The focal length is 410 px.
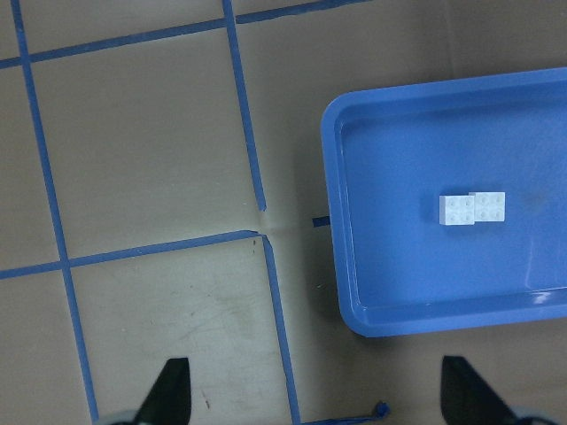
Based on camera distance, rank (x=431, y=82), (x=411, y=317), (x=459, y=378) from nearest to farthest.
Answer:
(x=459, y=378) < (x=431, y=82) < (x=411, y=317)

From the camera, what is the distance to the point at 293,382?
0.487 m

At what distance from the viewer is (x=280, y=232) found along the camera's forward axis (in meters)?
0.476

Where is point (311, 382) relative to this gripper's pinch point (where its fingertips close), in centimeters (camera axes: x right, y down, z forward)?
(1.8, 14.1, 32.6)

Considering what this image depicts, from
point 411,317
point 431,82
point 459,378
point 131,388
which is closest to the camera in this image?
point 459,378

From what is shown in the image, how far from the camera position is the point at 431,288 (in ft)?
1.562

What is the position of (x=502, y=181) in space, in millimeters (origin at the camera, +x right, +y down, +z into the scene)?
(246, -37, 466)

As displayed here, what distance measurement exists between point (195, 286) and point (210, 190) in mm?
114

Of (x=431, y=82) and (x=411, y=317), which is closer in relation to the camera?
(x=431, y=82)

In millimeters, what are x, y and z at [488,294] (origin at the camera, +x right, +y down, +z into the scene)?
(235, 93, 475)

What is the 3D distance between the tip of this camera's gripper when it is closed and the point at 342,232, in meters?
0.289

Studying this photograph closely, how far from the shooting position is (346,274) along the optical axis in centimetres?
44.5

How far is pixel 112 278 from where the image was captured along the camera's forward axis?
48.4 centimetres

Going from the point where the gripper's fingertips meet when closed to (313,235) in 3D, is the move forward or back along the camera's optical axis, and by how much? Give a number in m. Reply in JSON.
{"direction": "forward", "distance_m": 0.315}

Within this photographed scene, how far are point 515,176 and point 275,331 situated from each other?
32.8cm

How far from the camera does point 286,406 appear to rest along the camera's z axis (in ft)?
1.604

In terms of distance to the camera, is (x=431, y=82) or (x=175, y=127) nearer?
(x=431, y=82)

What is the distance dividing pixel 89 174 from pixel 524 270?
1.688 ft

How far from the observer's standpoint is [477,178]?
18.35 inches

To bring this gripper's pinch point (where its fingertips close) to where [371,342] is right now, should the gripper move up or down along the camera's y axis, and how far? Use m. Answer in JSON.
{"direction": "down", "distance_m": 0.093}

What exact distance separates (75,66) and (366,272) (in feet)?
1.341

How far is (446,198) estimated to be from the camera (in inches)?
17.66

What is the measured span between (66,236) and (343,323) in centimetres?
34.0

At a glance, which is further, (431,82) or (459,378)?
(431,82)

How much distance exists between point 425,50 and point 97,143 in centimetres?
38.9

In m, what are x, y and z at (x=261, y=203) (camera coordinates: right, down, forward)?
(-0.028, -0.013, 0.474)

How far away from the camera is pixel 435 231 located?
471 mm
